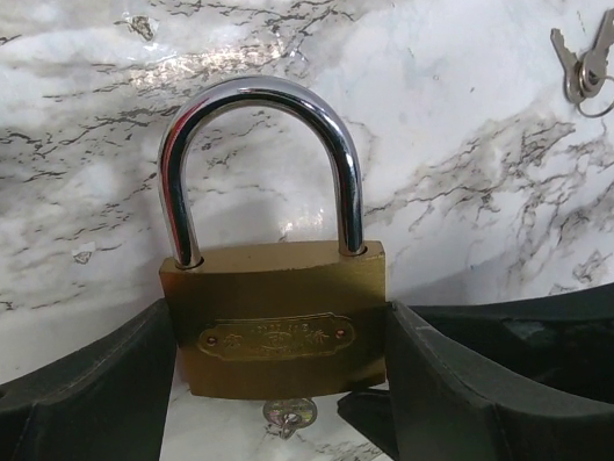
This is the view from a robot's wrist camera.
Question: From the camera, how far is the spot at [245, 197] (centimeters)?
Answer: Approximately 15.7cm.

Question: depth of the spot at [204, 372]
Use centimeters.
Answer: Approximately 14.1cm.

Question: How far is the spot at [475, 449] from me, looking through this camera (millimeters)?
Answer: Approximately 69mm.

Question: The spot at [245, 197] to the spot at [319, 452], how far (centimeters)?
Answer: Approximately 11.7cm.

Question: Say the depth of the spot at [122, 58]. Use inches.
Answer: Approximately 5.2in.

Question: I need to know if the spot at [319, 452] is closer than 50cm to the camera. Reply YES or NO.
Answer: YES.

